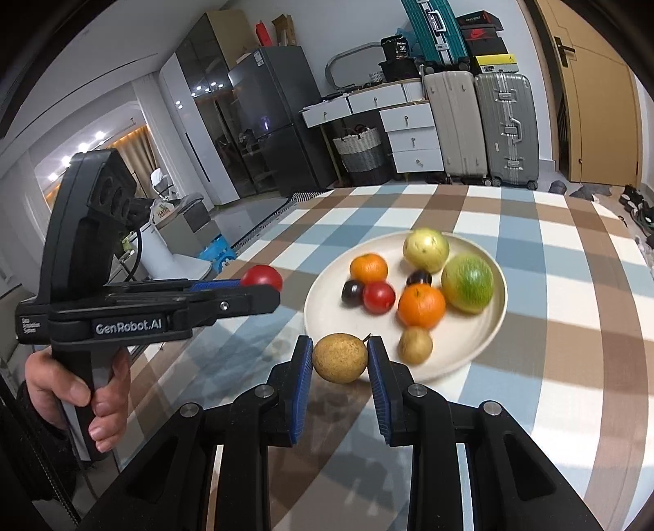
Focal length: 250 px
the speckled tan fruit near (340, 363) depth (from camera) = 0.11 metres
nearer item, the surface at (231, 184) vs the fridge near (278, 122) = The fridge near (278, 122)
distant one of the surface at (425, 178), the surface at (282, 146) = The surface at (282, 146)
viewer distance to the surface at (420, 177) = 1.64 metres
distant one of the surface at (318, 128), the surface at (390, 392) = The surface at (318, 128)
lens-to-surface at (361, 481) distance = 0.13 metres
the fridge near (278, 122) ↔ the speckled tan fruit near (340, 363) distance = 2.22 metres
